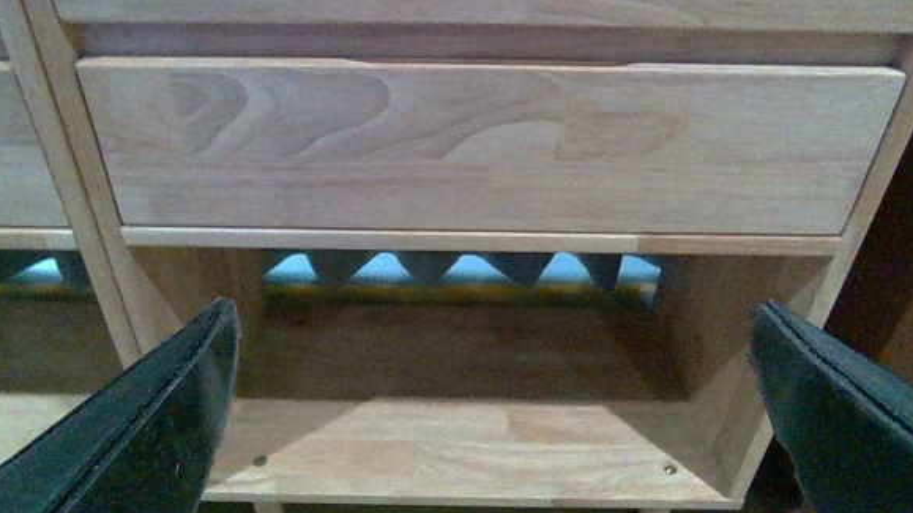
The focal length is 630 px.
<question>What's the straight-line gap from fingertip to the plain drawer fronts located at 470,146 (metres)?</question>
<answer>0.346 m.</answer>
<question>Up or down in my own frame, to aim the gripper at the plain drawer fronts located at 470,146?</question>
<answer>Down.</answer>
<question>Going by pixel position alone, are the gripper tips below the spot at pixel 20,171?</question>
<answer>Yes.</answer>
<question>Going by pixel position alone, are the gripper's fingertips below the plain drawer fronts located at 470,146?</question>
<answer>Yes.</answer>
